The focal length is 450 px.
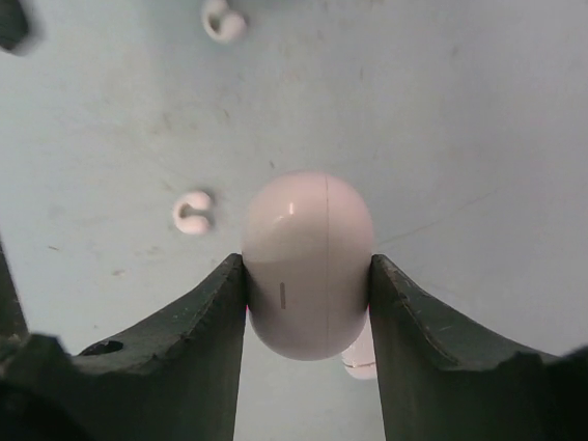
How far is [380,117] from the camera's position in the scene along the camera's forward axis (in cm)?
31.4

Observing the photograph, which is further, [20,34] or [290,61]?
[290,61]

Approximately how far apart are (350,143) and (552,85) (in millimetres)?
181

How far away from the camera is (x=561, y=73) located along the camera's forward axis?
348 mm

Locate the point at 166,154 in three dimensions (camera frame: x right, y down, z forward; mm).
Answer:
(-80, -42, 282)

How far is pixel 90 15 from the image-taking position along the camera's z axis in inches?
10.42

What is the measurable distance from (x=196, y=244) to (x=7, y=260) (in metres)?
0.11

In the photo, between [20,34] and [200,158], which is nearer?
[20,34]

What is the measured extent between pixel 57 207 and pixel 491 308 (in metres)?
0.32

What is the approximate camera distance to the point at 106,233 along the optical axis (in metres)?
0.28

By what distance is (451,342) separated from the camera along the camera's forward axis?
0.07m

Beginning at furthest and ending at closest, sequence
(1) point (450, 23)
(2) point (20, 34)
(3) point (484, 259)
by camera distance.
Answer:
(3) point (484, 259), (1) point (450, 23), (2) point (20, 34)

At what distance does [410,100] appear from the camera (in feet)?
1.04

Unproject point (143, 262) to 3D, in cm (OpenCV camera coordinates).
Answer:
(-9.4, 2.6, 28.4)

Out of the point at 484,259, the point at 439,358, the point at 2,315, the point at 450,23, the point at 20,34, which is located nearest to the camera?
the point at 439,358

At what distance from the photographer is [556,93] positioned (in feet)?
1.14

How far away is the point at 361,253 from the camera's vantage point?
0.13 m

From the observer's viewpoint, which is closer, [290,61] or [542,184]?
[290,61]

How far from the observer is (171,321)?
9.2 centimetres

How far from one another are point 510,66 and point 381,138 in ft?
0.41

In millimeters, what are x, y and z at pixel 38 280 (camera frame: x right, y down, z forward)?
(-152, 36, 271)

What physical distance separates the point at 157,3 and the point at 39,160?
118 mm

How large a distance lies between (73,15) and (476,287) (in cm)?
33.4
